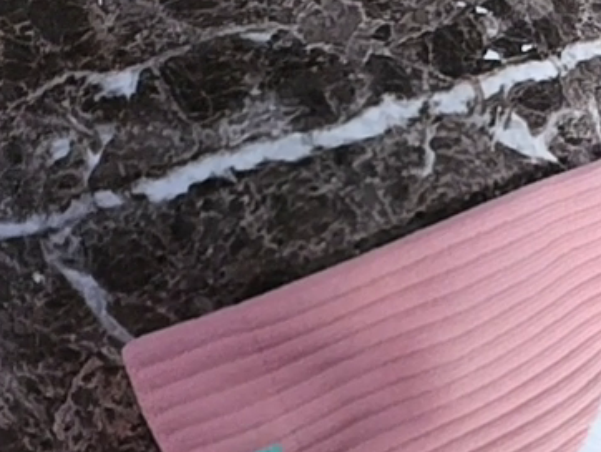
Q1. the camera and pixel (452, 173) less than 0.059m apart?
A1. Nope.

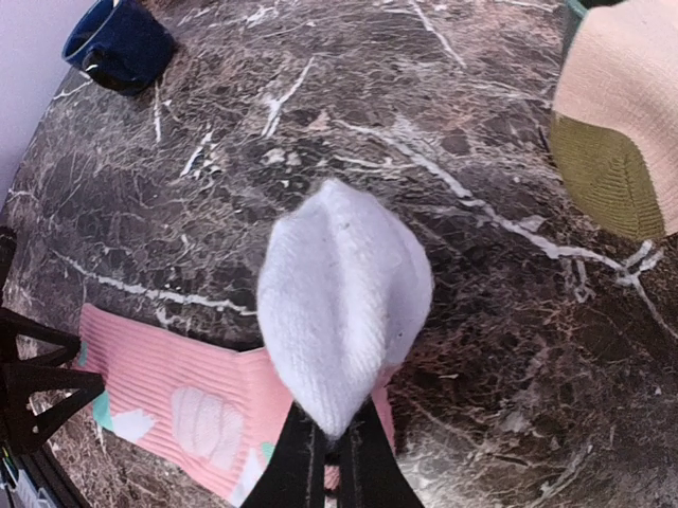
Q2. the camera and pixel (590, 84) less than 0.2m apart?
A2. Yep.

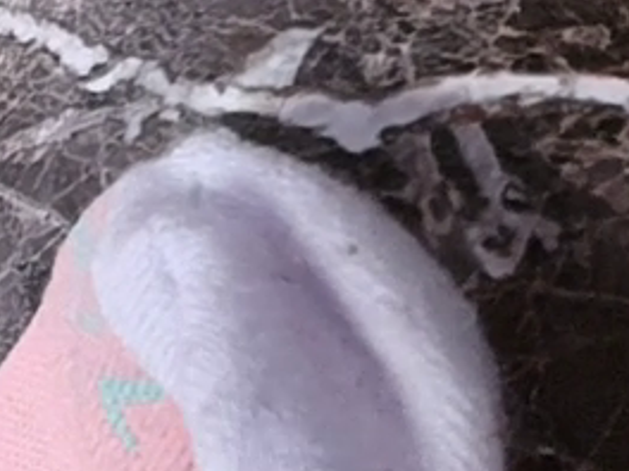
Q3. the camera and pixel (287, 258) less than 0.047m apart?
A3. Nope.

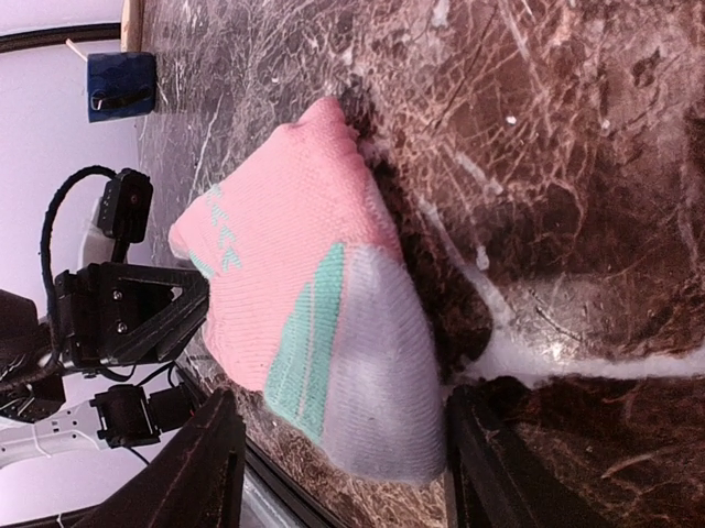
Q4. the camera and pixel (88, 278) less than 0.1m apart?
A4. Nope.

